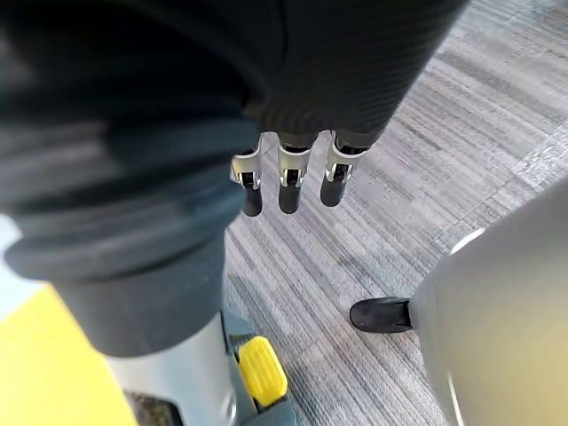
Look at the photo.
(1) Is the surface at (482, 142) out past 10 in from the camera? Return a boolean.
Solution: true
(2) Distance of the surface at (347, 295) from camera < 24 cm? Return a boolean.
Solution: false
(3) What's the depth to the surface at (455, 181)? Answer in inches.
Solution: Approximately 22.2 in.
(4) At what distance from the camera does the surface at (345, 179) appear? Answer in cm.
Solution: Its depth is about 15.6 cm.
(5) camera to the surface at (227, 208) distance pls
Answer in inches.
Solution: 2.4 in or so.
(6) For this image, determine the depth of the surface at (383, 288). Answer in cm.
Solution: Around 54.5 cm.
